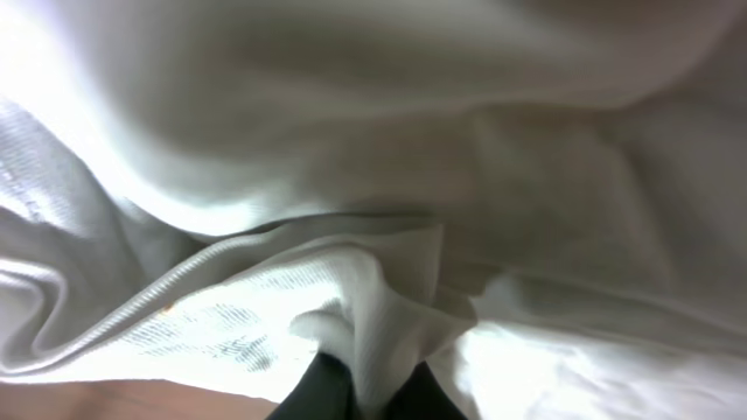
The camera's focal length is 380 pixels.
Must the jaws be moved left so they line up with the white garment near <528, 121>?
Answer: no
